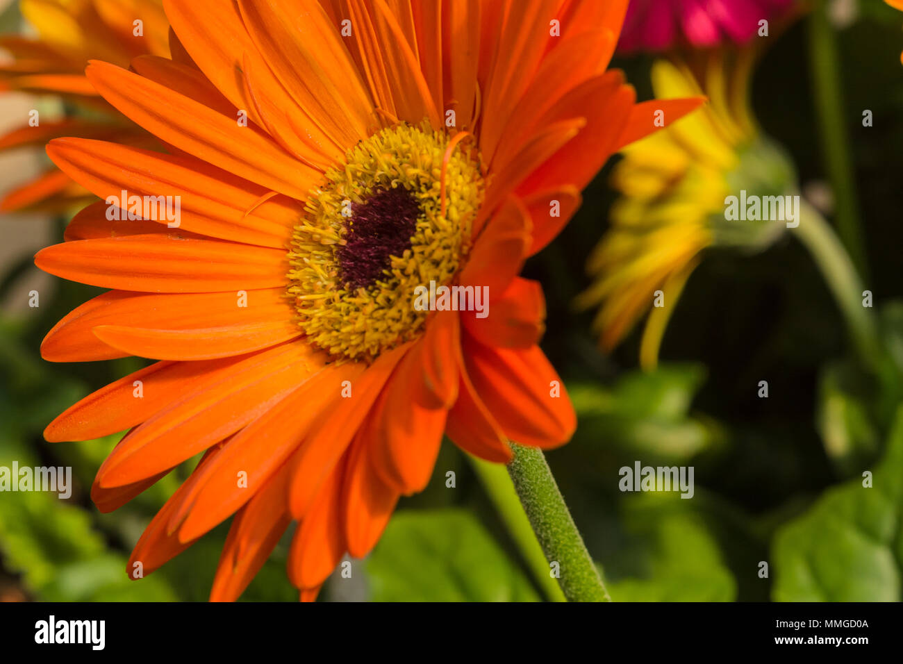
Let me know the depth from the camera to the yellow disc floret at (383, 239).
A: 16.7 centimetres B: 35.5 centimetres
A
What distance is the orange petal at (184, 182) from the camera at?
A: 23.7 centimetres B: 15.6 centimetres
B
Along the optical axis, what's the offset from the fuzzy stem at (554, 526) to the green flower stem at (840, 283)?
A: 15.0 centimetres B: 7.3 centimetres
B
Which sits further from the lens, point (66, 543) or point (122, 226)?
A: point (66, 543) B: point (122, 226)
A
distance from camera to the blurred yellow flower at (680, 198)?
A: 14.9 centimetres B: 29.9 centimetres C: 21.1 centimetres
C
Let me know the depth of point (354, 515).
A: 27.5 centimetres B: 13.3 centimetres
B
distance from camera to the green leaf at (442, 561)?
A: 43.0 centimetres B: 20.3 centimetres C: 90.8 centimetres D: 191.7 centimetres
B
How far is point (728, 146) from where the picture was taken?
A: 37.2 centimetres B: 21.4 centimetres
B
